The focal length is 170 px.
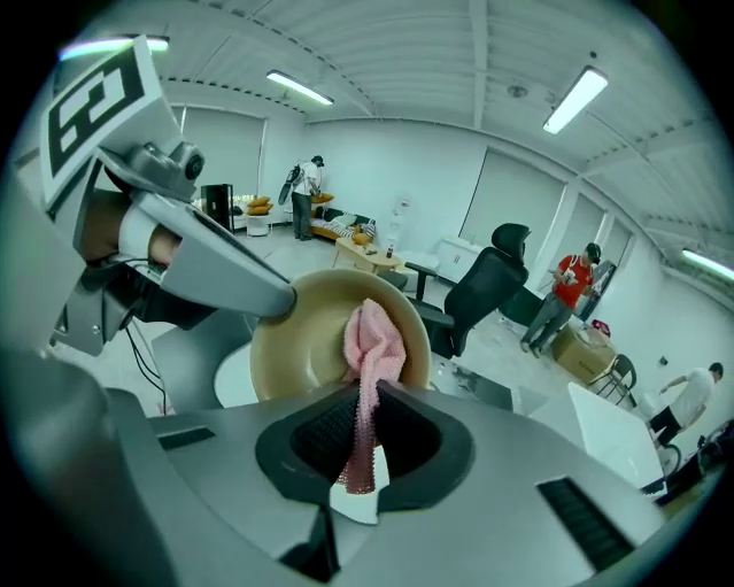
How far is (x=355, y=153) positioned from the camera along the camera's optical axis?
9.502 ft

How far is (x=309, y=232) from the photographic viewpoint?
3.437 meters

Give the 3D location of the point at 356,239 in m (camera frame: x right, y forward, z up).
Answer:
(-0.143, 2.320, 0.743)

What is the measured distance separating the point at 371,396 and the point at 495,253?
1142 mm

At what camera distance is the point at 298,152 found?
3.274 metres

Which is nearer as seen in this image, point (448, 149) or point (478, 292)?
point (478, 292)

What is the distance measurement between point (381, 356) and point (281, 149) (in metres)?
4.720

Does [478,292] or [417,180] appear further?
[417,180]

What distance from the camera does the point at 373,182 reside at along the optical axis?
300.9cm

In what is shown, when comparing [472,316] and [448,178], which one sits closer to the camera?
[472,316]

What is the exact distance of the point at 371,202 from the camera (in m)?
3.192

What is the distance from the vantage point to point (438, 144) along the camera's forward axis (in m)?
2.286

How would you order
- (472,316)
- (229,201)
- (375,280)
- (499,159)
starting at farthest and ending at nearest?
(229,201) > (499,159) > (472,316) > (375,280)

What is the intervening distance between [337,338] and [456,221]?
3.294 metres

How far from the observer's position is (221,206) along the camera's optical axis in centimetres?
238.0

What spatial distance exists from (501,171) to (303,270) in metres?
3.644

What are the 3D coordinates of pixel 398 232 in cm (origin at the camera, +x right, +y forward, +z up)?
(56.8, 306.2, 112.4)

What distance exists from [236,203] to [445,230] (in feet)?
13.978

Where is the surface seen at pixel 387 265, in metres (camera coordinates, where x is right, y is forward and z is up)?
(0.227, 1.882, 0.304)

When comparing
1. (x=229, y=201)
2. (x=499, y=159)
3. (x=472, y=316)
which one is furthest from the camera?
(x=229, y=201)

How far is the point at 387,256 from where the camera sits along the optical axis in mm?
2036

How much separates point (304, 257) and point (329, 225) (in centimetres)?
98.4

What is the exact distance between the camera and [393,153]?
2643mm
